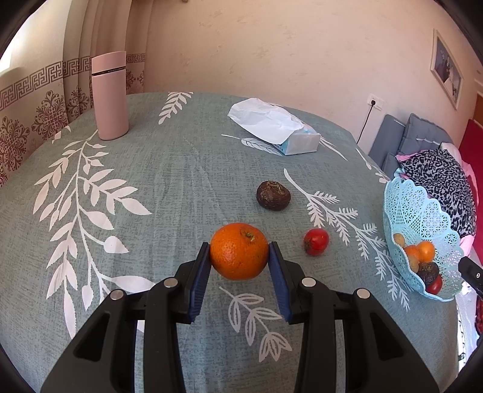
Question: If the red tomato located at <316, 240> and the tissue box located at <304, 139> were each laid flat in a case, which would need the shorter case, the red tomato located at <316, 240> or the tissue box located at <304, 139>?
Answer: The red tomato

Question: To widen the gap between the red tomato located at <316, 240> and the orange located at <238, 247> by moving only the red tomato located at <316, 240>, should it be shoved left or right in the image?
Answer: Right

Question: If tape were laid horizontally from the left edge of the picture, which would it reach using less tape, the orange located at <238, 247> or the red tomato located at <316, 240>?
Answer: The orange

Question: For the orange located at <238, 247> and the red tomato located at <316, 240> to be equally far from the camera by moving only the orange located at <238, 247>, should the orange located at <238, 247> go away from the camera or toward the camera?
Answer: Away from the camera

